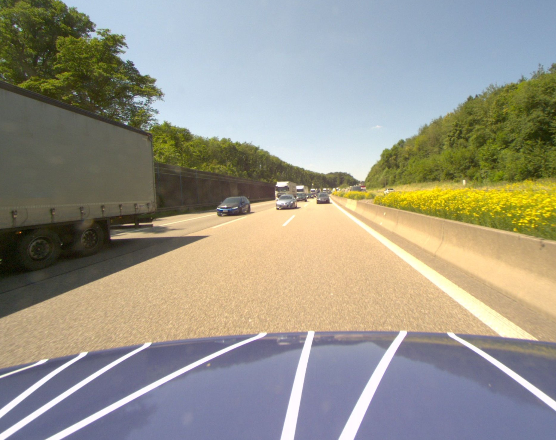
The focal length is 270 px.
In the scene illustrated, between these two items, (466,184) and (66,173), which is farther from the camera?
(466,184)

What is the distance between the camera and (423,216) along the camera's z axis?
7.55 m

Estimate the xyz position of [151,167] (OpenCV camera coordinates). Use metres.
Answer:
(-4.69, -2.04, 10.92)

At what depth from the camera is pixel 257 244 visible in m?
9.36

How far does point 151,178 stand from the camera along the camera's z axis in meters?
10.9

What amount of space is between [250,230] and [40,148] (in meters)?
7.76

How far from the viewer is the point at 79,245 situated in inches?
317

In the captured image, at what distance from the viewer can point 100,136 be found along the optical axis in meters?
8.62

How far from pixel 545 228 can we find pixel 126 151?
36.0ft

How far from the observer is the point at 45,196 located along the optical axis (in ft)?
23.0

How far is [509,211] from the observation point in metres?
4.33

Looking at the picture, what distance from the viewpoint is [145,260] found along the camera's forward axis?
8048 millimetres

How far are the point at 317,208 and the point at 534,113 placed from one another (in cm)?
3423

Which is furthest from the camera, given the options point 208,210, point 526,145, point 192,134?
point 192,134

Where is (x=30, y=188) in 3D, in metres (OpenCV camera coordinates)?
(-5.34, -0.74, 6.71)

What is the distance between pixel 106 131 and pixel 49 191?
2630 millimetres

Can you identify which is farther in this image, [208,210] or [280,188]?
[280,188]

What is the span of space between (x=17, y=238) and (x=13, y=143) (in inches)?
78.7

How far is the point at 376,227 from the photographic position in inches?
461

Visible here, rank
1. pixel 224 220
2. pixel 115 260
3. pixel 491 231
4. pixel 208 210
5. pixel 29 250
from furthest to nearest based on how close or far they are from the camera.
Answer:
pixel 208 210 → pixel 224 220 → pixel 115 260 → pixel 29 250 → pixel 491 231

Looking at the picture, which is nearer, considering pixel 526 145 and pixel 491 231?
pixel 491 231

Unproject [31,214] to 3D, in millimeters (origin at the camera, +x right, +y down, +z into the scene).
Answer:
(-5288, -176, 6708)

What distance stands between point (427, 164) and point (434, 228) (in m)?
69.0
